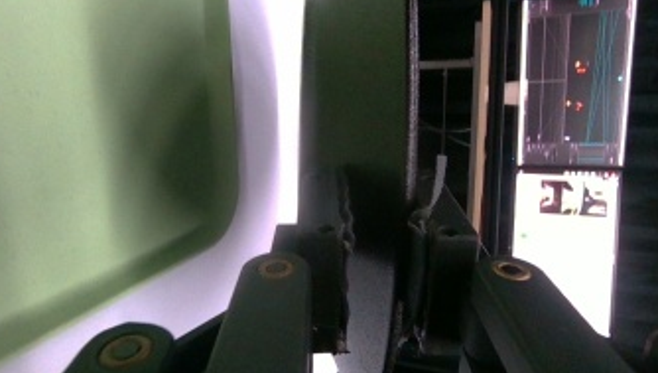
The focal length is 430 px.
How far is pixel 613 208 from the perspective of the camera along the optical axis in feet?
5.155

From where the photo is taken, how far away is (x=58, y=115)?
16.2 cm

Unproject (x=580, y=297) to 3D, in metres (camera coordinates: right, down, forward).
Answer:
(0.964, 0.424, 1.644)

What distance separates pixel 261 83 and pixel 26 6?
163mm

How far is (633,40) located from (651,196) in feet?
2.511

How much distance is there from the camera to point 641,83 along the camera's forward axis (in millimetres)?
1831

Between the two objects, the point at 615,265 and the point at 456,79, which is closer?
the point at 615,265

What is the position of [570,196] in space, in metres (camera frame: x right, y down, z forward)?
(0.901, 0.037, 1.598)

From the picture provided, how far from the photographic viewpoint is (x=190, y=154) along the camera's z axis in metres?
0.234

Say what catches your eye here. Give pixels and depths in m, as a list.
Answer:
- tray [58, 125]: 0.162 m
- plate [357, 125]: 0.118 m

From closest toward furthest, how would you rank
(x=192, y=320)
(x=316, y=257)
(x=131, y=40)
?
(x=316, y=257)
(x=131, y=40)
(x=192, y=320)

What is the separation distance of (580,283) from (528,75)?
0.810 metres

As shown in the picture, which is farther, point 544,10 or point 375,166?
point 544,10

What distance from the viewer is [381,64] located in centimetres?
9.9

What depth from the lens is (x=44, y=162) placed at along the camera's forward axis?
158 mm

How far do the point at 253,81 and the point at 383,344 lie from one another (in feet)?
0.756

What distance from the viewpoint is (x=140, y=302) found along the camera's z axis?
0.205 metres

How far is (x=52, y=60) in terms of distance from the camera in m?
0.158
